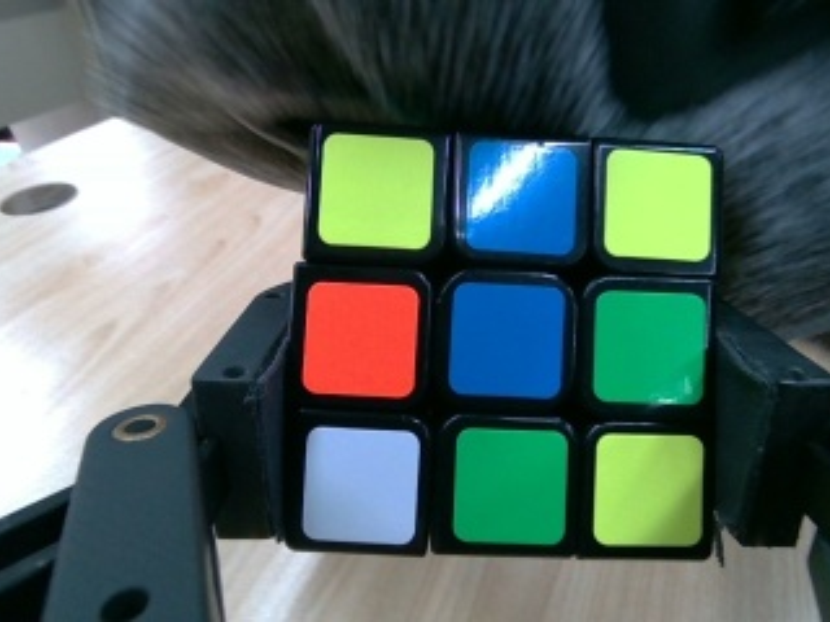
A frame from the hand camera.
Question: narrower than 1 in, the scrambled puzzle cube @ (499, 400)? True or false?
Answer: False.

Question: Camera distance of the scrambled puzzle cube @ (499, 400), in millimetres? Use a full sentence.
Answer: The scrambled puzzle cube @ (499, 400) appears at a camera distance of 84 mm.

